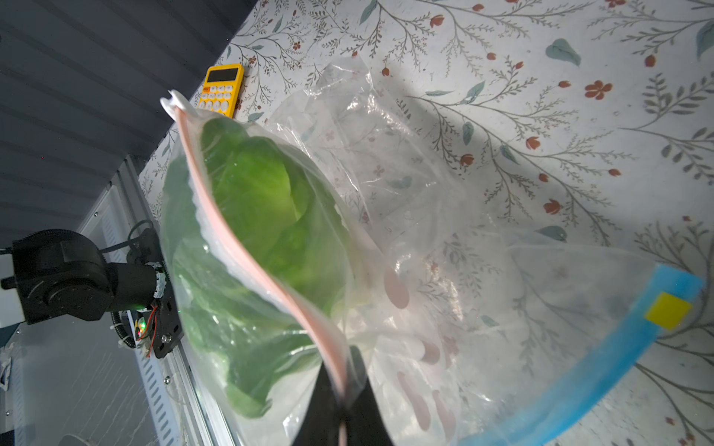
What's farther from the viewpoint: point 96,427 or point 533,288?
A: point 96,427
B: point 533,288
A: point 96,427
The yellow calculator at 220,90 is how far from point 533,288?
A: 0.476 m
B: 0.715 m
A: 0.476 m
How far from point 96,427 is point 633,358?
A: 0.653 m
B: 1.044 m
A: 0.653 m
Determine whether the yellow calculator at 220,90 is positioned at a distance of less than 0.2 m from the camera.
A: Yes
B: No
B: No
Tell me the distance from the viewpoint to point 455,246.
A: 0.109 m
B: 0.054 m
C: 0.026 m
D: 0.223 m
D: 0.223 m
Can you tell how far point 578,16 is from the camera?
A: 0.087 m
B: 0.226 m
C: 0.140 m
B: 0.226 m
Is point 357,142 nearer than 0.2 m to the camera or not?
A: Yes
B: No
B: No
How far off is point 633,358 from whoever took this picture?
A: 0.098 m
B: 0.167 m
B: 0.167 m
